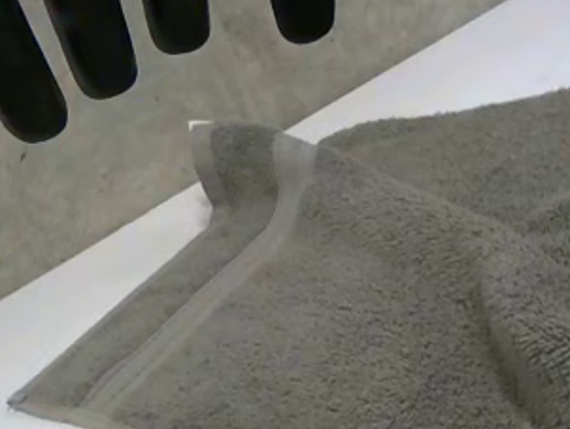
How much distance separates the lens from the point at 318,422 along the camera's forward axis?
306 mm

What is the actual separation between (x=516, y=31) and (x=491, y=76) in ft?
0.383

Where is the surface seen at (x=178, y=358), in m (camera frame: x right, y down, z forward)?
(-0.058, 0.078, 0.400)

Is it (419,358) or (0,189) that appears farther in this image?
(0,189)

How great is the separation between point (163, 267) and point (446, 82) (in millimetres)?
319

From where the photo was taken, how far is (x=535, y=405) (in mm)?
251

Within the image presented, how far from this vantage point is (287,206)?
496mm

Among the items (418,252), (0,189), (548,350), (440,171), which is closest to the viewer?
(548,350)

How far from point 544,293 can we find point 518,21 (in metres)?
0.536

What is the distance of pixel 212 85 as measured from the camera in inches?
28.32

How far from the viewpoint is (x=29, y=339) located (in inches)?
21.18

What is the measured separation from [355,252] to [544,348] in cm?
15.9

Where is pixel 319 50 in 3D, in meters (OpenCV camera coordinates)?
(0.036, -0.165, 0.759)

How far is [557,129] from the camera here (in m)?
0.444

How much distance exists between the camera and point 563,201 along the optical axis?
367 mm

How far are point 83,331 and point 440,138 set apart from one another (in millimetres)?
269

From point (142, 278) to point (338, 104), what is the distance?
30.1 centimetres

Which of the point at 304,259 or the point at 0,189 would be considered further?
the point at 0,189

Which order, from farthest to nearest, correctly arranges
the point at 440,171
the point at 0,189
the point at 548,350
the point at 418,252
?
the point at 0,189 > the point at 440,171 > the point at 418,252 > the point at 548,350

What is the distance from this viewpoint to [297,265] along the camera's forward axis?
1.418 ft

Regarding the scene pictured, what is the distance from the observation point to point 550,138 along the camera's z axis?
43.7 cm

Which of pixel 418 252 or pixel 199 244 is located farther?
pixel 199 244

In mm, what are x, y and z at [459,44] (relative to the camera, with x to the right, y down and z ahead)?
(178, -172, 759)
